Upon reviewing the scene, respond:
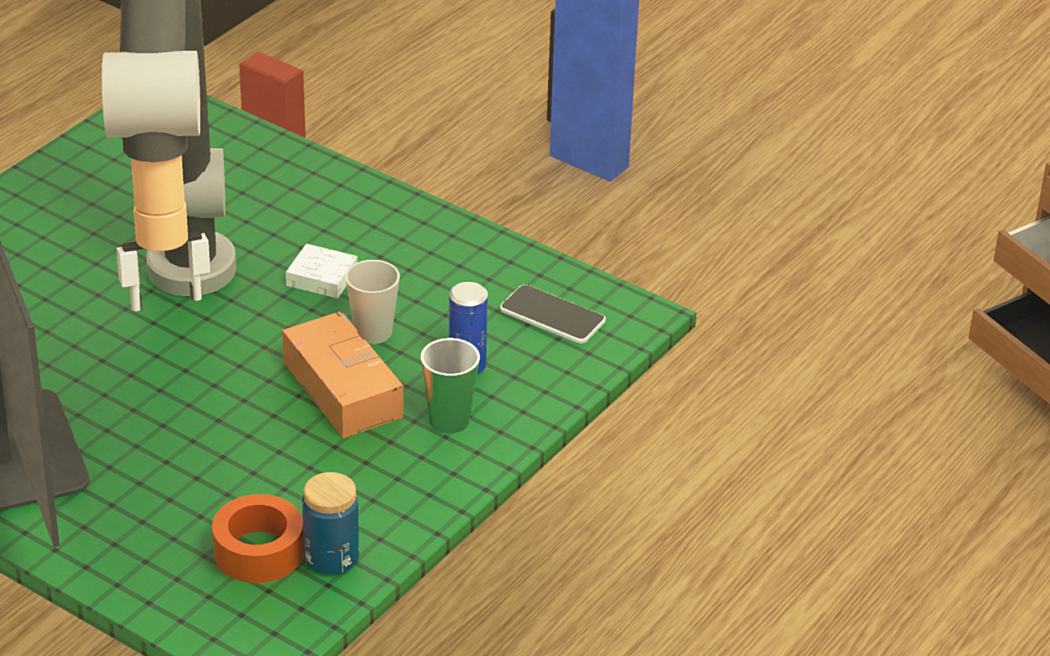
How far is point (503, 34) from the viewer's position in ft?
19.643

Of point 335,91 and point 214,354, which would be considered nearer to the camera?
point 214,354

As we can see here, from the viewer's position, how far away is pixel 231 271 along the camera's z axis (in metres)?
3.814

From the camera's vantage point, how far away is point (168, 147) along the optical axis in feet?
9.990

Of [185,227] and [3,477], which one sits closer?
[185,227]

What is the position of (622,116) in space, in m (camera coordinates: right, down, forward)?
(0.204, -0.444, 5.458)

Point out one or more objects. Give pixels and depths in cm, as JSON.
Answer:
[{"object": "box", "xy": [342, 374], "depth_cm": 357.1}]

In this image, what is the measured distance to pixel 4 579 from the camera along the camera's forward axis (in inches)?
179.27

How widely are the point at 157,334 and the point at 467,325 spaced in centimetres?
46.1

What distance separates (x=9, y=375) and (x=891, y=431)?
2.104 meters

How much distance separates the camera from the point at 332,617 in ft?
10.784

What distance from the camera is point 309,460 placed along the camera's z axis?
351.9cm

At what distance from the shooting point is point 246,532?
3.401 m

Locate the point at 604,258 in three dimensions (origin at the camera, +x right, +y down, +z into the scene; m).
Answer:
(0.162, -0.142, 5.327)

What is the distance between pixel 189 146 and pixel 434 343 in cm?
45.6

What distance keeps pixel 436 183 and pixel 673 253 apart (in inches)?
21.35

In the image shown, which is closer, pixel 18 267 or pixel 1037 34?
pixel 18 267

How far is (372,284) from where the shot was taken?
3.723 metres
